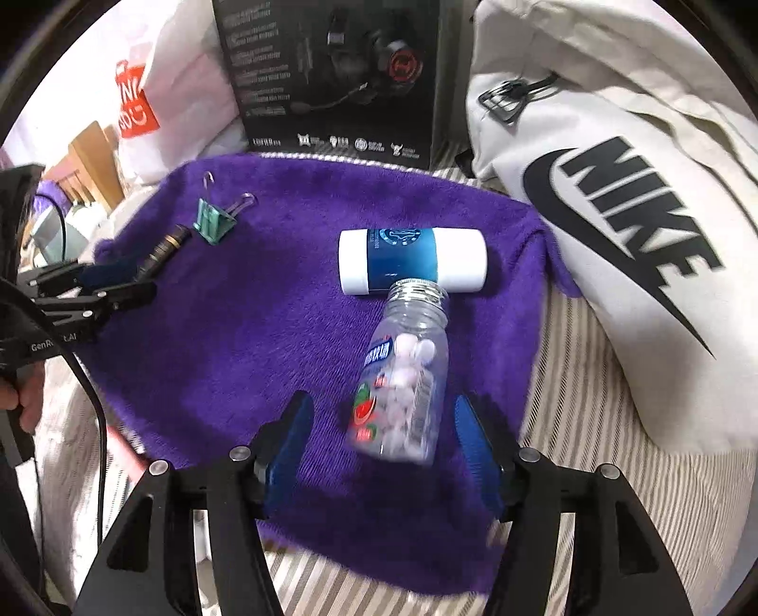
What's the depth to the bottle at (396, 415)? 0.101 m, roughly.
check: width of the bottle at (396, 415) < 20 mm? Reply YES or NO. NO
